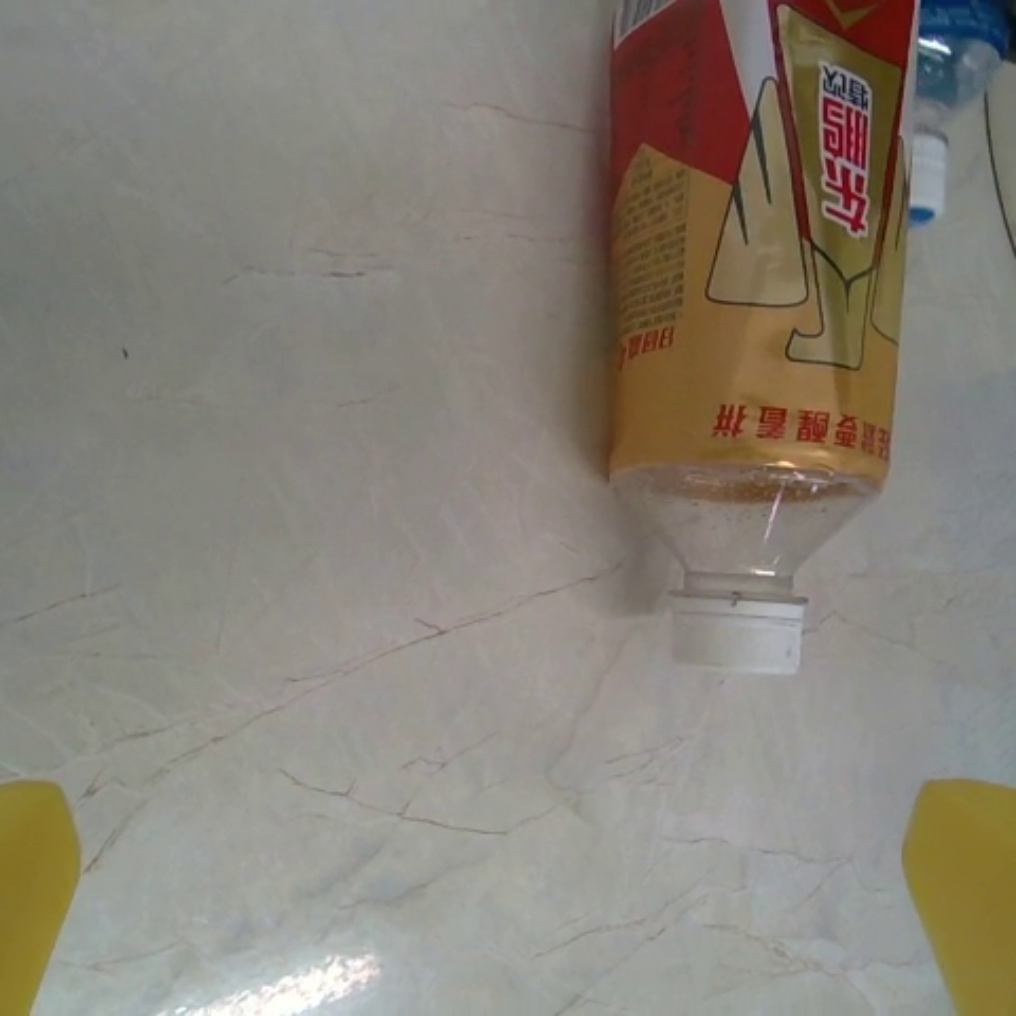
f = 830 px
If y counts upward from the bottom of the image, does min(y of the bottle at (x=760, y=147), y of the white cap at (x=729, y=633)) equal the y of the bottle at (x=760, y=147)? -> no
In normalised coordinates running from -1 at the right edge to +1 at the left edge, is the bottle at (x=760, y=147)'s horizontal coordinate negative or positive? -> negative
Should the operator aim the camera further left or right to frame the white cap at (x=729, y=633) in the middle? -> right
Which way should the camera pan to bring the white cap at (x=729, y=633) to the middle of the frame: right or left? -> right
